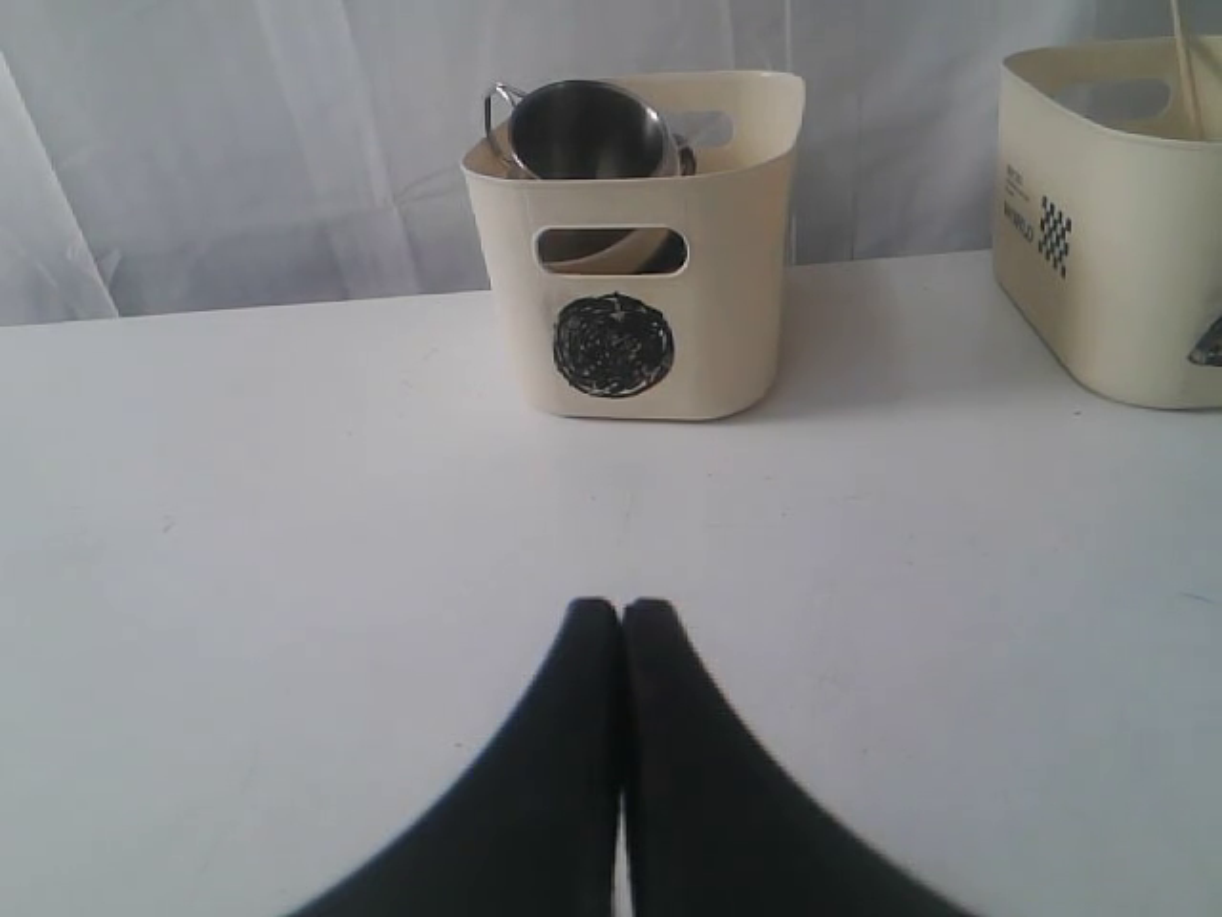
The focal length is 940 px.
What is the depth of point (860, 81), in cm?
71.5
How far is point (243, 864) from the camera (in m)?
0.31
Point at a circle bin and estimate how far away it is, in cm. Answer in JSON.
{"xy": [676, 344], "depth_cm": 49.2}
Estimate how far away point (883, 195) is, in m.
0.76
